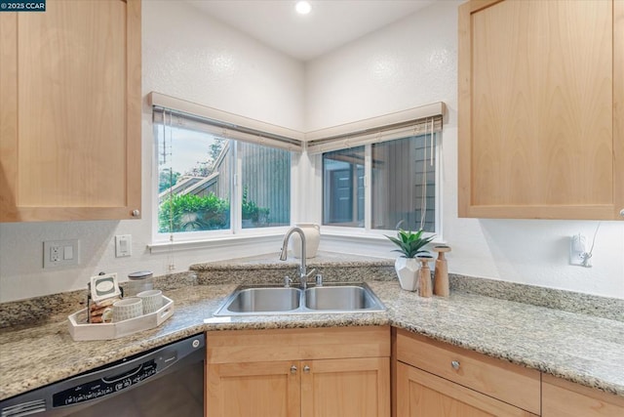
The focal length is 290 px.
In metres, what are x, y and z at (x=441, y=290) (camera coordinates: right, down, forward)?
(0.71, 0.45, 1.57)

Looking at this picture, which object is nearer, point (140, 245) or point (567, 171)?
point (567, 171)

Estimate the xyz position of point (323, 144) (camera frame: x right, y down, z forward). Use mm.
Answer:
(94, -540, 2414)

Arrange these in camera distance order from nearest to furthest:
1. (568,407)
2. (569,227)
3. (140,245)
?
(568,407) → (569,227) → (140,245)

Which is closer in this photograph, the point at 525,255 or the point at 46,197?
the point at 46,197

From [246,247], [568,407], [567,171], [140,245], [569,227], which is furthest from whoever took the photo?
[246,247]

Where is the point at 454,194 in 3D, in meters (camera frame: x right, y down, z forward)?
(0.86, -0.08, 1.73)

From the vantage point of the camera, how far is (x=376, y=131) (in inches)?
81.6

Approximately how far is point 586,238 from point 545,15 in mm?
979

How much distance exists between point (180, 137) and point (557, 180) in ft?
6.47

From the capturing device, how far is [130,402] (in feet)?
3.29

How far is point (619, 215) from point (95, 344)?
1912 mm

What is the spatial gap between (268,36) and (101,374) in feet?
7.26

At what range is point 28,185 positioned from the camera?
1.00 meters

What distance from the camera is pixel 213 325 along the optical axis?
122 centimetres

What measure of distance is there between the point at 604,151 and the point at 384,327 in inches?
42.4

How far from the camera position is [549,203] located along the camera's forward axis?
1.15 m

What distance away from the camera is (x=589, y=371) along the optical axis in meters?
0.86

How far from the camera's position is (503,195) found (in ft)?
4.17

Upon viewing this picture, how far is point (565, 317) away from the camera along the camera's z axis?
1.27 metres

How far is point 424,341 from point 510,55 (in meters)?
1.28

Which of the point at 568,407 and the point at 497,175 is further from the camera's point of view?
the point at 497,175

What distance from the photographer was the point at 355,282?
192cm
